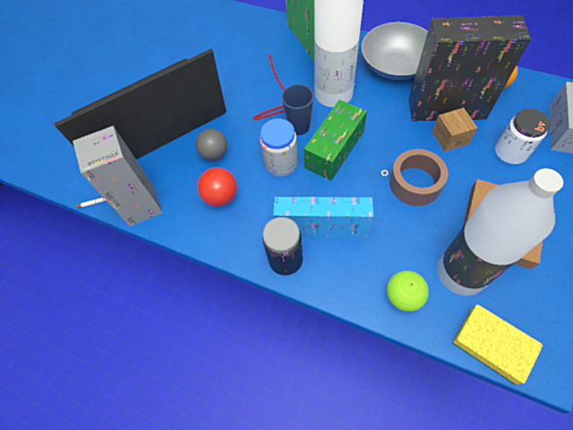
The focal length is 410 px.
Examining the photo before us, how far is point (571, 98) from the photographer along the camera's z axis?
2.676 ft

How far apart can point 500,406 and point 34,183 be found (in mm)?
1445

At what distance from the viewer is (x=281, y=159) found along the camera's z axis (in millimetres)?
803

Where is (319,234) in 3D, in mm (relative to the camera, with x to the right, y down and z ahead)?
(61, 36, 770)

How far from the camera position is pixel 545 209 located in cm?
48.9

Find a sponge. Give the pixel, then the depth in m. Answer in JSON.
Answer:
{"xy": [498, 345], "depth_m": 0.651}

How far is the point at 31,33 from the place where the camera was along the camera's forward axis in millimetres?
1122

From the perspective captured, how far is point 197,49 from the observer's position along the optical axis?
3.448ft

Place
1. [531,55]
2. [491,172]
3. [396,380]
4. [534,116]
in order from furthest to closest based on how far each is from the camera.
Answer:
[531,55] → [396,380] → [491,172] → [534,116]

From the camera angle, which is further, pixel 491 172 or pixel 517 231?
pixel 491 172

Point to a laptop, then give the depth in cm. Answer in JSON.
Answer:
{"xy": [154, 107], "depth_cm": 79.9}

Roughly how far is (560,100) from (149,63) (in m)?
0.938

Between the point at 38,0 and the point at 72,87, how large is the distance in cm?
39.3

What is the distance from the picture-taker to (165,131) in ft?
2.876

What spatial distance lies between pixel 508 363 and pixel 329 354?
32.38 inches

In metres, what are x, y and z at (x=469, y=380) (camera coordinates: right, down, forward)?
(0.592, 0.534, 1.334)

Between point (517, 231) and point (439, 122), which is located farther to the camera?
point (439, 122)

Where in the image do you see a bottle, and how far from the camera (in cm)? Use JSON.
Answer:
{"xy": [500, 233], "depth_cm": 52.3}

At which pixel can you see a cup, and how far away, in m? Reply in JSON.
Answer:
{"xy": [298, 99], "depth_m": 0.877}

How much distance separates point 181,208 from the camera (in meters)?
0.841

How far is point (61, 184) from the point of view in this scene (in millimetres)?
888
